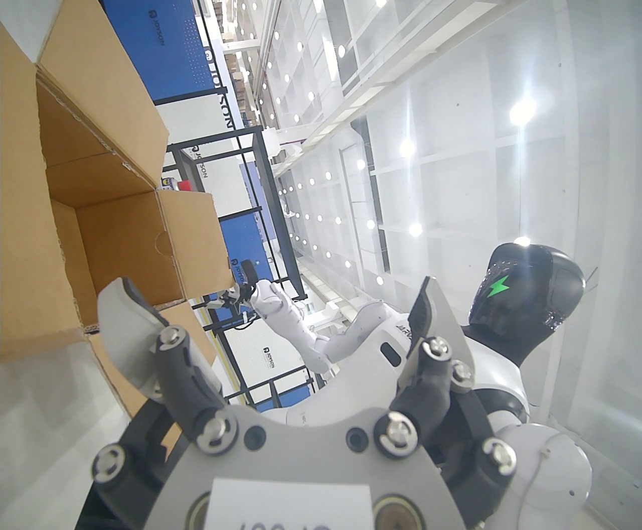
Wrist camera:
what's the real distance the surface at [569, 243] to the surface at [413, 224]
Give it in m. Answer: approx 2.181 meters
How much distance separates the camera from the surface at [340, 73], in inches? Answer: It's about 179.1 inches away.
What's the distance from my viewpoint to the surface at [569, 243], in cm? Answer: Approximately 227.2 centimeters.
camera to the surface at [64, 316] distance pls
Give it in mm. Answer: About 153 millimeters.
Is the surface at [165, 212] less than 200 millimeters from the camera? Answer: no
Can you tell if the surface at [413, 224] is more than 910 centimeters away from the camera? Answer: no
